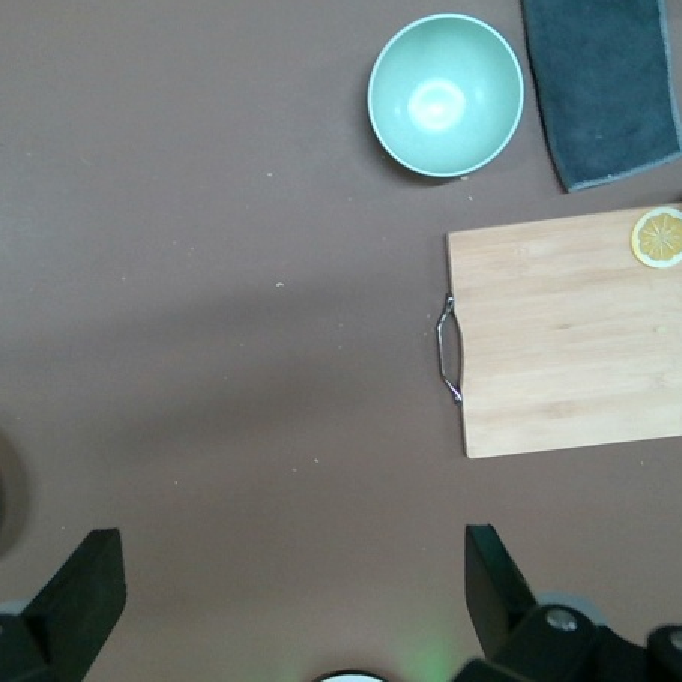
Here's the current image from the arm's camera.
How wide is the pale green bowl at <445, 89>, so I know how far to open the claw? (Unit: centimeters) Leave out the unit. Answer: 13.3
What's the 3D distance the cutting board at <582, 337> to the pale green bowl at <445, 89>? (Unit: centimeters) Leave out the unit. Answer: 27.6
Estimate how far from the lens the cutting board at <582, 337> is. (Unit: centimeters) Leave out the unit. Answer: 58.2
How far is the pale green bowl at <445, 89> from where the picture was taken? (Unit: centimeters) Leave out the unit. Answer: 53.2
